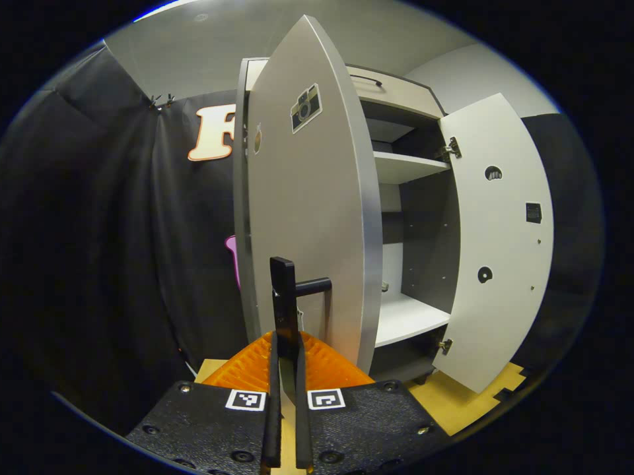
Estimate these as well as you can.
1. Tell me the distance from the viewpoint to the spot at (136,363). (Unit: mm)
355 mm, roughly.
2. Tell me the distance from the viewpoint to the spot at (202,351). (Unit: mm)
695 mm, roughly.
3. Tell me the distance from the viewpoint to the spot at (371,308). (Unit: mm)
102 mm, roughly.
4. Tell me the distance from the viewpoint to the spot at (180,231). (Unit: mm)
637 mm, roughly.
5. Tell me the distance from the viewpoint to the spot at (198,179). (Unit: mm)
641 mm, roughly.
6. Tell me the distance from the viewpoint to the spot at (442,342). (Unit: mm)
459 mm, roughly.
